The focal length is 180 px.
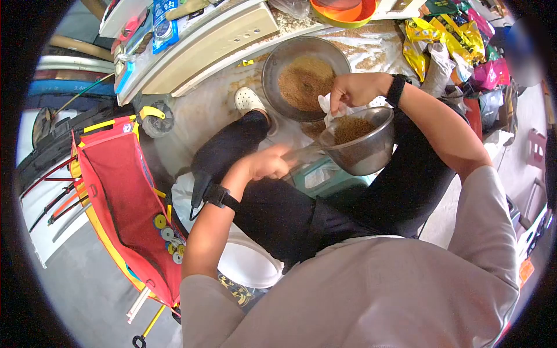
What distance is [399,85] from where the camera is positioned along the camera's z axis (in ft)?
0.744

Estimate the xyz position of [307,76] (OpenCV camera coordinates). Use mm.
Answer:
(82, -401, 681)

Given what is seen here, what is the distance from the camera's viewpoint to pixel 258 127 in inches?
23.04

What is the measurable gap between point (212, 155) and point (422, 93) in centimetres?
41.4

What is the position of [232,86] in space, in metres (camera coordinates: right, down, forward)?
(-0.270, -0.405, 0.758)

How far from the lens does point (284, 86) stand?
0.705 meters

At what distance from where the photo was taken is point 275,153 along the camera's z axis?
0.346 metres

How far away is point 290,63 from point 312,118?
0.274 metres

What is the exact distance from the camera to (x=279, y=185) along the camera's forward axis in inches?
17.66

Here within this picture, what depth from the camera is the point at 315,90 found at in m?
0.685

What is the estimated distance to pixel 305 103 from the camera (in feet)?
2.316

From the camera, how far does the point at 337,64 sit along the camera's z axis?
651 millimetres

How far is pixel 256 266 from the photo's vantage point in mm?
784

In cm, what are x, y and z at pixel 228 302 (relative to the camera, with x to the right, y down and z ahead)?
(-9.2, 20.2, 20.5)

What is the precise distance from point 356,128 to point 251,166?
0.831 feet

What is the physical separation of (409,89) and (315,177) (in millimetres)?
638
